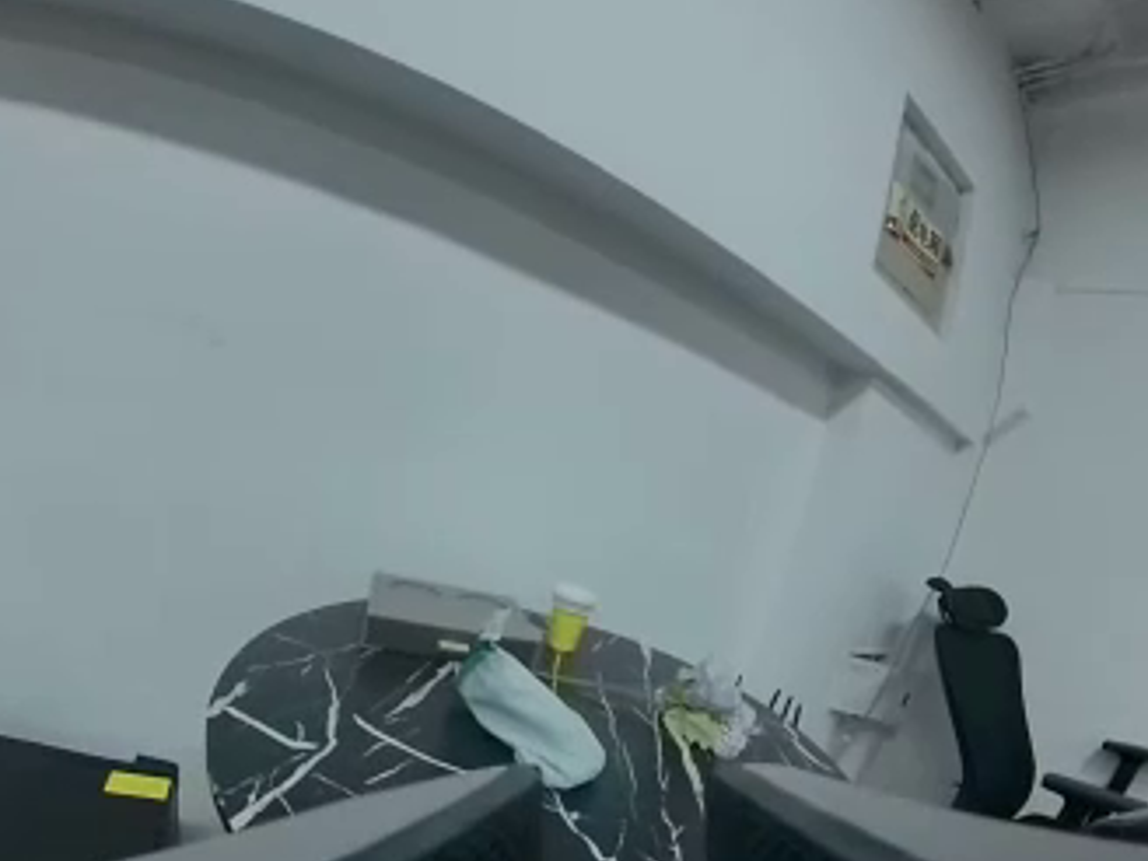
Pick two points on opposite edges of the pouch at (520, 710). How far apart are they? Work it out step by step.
True span ≈ 17.2 cm
Edge pixels: (468, 659), (590, 780)
Apparent span = sqrt((590 - 468)^2 + (780 - 659)^2) = 172 px
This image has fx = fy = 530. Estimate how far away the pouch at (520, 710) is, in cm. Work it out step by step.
Distance = focal length * true span / apparent span = 530 * 17.2 / 172 = 53.0 cm
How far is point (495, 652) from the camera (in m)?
0.507
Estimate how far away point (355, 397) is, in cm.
77.4
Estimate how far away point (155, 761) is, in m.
0.556
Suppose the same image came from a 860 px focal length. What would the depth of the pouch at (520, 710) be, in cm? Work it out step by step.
Distance = focal length * true span / apparent span = 860 * 17.2 / 172 = 86.0 cm
